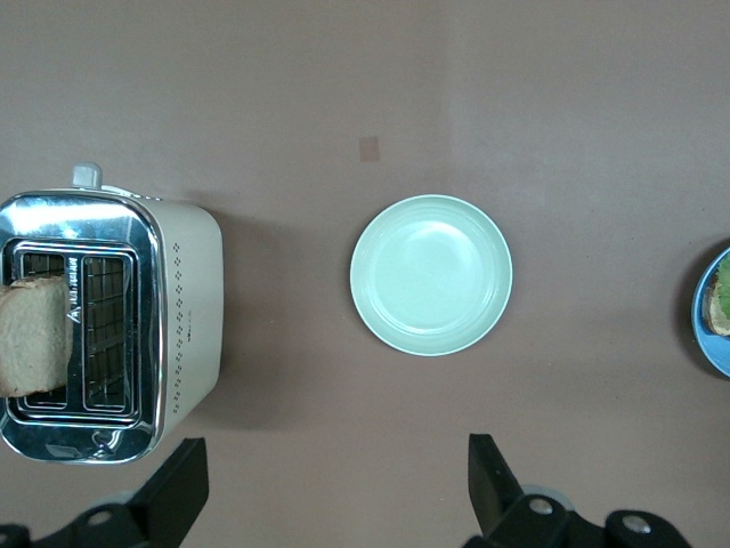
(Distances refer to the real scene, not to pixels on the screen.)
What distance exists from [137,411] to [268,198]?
28.3 centimetres

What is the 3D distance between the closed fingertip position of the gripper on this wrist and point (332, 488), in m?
0.49

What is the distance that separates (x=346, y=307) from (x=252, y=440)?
0.719 ft

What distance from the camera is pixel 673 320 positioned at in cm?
57.2

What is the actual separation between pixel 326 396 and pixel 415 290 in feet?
0.60

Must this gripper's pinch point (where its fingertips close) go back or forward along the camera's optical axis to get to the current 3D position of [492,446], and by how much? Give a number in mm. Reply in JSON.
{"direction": "back", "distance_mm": 28}

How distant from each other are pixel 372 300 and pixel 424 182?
16.2 centimetres

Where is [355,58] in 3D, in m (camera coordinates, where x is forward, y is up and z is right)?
(0.536, 0.268, -0.016)

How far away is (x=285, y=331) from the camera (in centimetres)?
57.2

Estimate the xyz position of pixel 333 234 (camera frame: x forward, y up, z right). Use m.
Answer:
(0.559, 0.056, -0.044)

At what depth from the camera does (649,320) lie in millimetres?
572

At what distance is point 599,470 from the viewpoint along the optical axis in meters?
0.59

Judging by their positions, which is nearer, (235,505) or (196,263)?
(196,263)

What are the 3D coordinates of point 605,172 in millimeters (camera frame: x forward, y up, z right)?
(552, 133, 297)

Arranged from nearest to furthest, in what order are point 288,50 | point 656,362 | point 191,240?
point 191,240
point 288,50
point 656,362

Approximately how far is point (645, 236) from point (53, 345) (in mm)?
668

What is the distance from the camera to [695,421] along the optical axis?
1.927ft

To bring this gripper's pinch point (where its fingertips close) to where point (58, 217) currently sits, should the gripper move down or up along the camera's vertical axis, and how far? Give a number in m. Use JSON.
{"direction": "up", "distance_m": 0.115}

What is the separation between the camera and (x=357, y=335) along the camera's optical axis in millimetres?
573

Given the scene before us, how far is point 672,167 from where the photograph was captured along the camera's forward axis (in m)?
0.55

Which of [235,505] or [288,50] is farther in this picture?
[235,505]

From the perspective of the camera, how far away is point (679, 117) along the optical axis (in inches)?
21.43

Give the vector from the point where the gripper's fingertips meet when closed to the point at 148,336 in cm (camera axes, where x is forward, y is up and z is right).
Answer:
(22.5, 1.2, -18.4)

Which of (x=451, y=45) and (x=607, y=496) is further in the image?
(x=607, y=496)

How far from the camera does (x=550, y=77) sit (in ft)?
1.77

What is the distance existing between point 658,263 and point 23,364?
2.292ft

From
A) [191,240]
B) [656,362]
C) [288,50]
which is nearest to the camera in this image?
[191,240]
